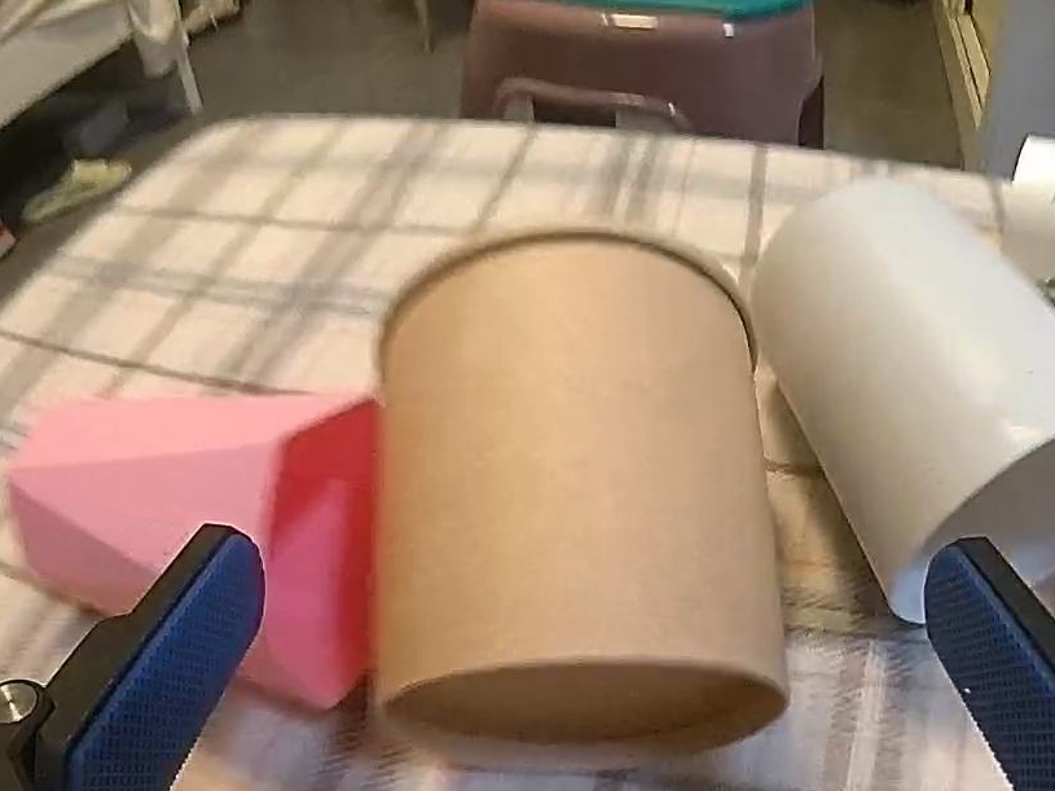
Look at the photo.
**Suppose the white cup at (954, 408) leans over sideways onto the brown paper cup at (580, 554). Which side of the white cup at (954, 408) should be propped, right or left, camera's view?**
left

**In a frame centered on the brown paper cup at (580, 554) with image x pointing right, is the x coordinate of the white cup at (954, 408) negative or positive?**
positive

